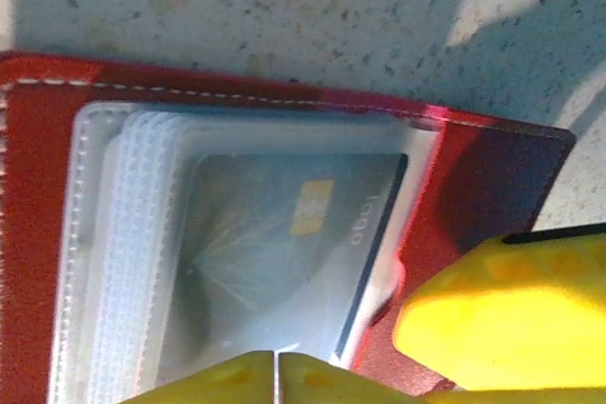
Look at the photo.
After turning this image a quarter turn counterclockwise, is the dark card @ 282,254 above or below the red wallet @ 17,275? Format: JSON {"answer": "above"}
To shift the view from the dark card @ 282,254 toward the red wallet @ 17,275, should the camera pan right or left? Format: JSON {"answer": "left"}
